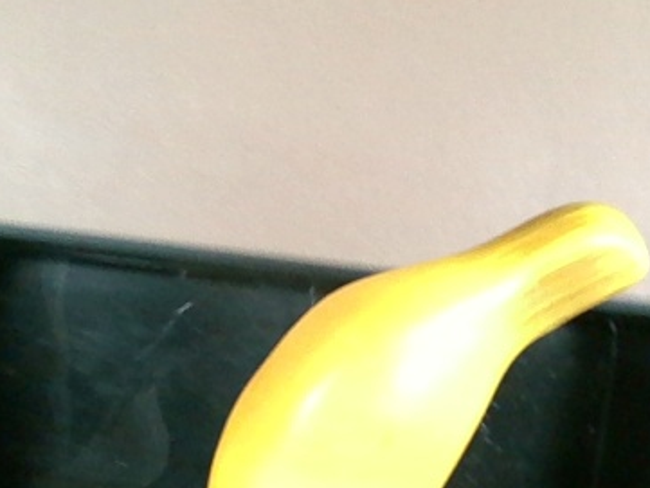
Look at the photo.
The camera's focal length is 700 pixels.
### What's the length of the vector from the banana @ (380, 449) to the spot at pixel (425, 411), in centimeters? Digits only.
0.9

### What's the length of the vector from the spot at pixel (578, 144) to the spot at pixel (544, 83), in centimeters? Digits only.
3.1

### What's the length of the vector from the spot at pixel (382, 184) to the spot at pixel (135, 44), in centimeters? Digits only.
12.5

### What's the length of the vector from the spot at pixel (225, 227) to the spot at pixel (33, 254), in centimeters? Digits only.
8.7

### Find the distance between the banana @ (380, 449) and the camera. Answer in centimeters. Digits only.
10.9

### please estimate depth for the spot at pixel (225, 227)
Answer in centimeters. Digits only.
31.4

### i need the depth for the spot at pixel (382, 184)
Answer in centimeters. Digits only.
31.3

